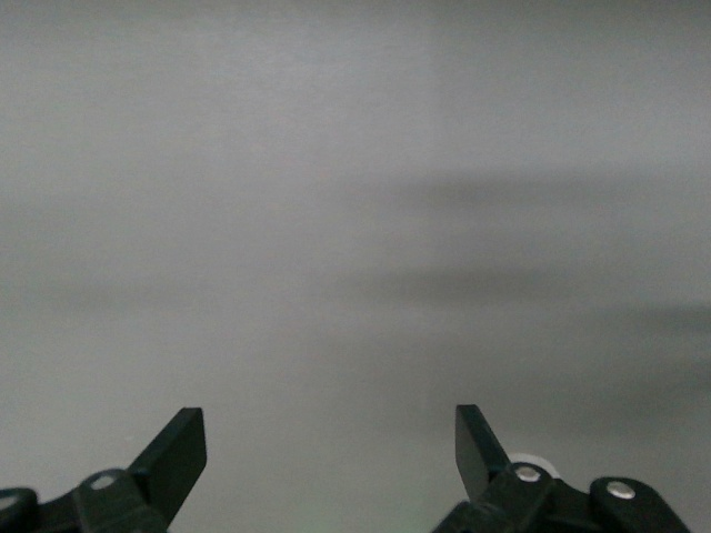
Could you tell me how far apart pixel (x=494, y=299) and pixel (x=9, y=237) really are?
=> 53.2 cm
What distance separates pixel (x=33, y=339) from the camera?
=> 51.2 cm
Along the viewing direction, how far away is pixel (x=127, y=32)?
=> 39.1 cm
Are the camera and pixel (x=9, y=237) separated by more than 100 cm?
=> No
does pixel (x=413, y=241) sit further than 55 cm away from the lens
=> No
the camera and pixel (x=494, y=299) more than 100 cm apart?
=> No
